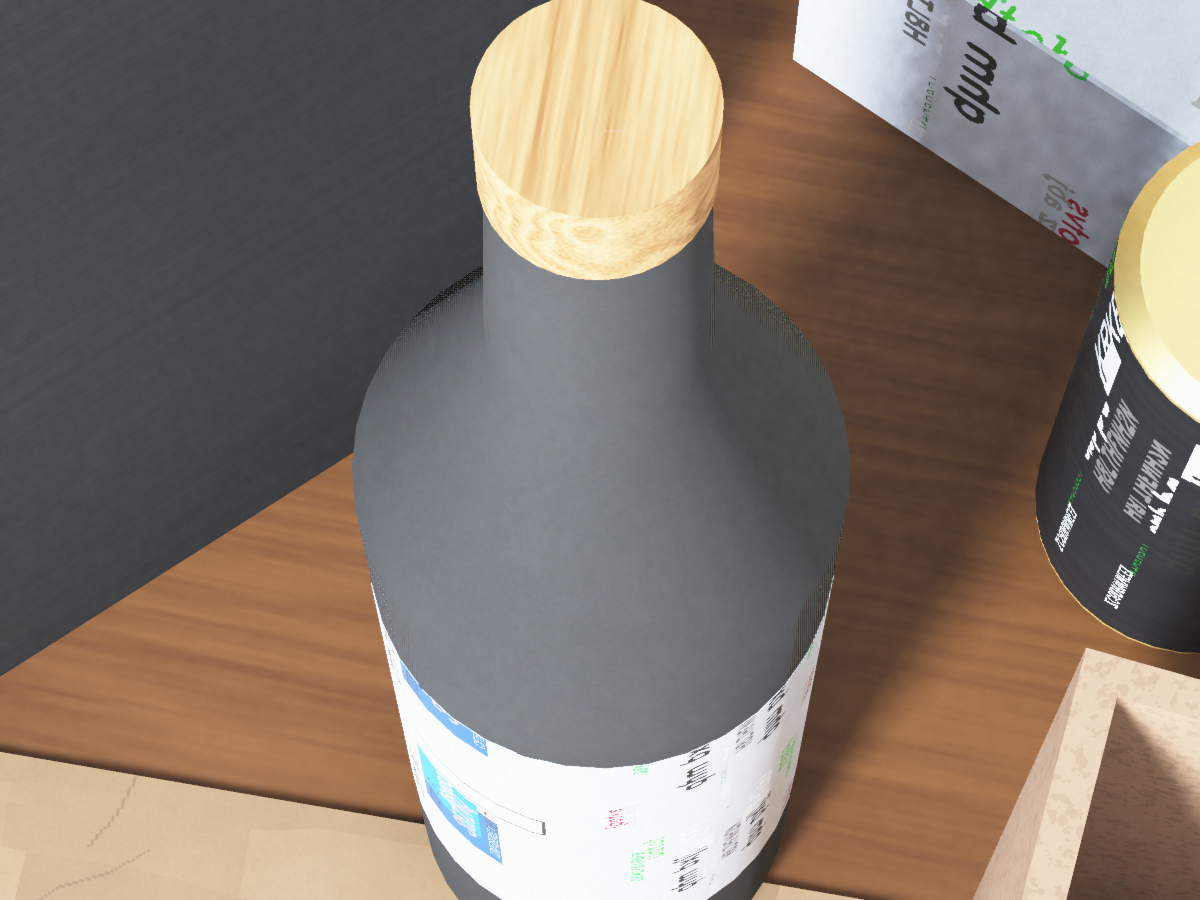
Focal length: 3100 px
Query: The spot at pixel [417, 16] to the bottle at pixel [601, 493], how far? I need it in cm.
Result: Estimated: 13.4 cm.
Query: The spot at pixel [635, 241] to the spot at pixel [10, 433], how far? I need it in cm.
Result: Estimated: 22.8 cm.
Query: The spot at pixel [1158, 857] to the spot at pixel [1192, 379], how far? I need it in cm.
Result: Estimated: 8.4 cm.
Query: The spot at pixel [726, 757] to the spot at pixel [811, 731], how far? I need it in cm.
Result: Estimated: 14.7 cm.
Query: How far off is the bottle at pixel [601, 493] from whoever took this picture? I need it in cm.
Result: The bottle at pixel [601, 493] sits about 42.8 cm away.
